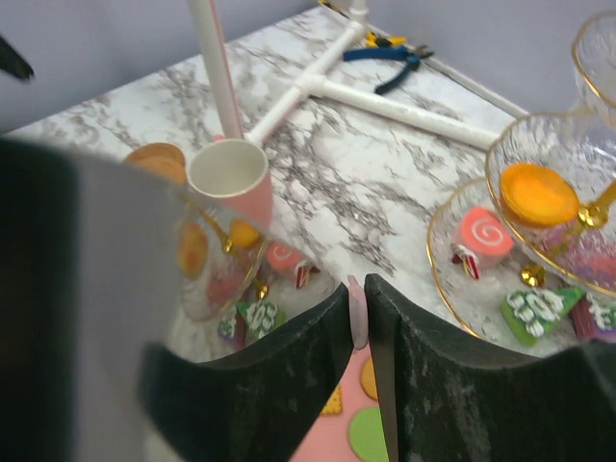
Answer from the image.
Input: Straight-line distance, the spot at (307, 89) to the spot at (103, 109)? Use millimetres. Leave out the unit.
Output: 335
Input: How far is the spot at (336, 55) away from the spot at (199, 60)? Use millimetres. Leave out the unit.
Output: 249
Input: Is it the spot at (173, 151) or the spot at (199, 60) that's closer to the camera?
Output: spot at (173, 151)
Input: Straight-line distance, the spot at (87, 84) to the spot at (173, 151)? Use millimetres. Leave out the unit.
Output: 267
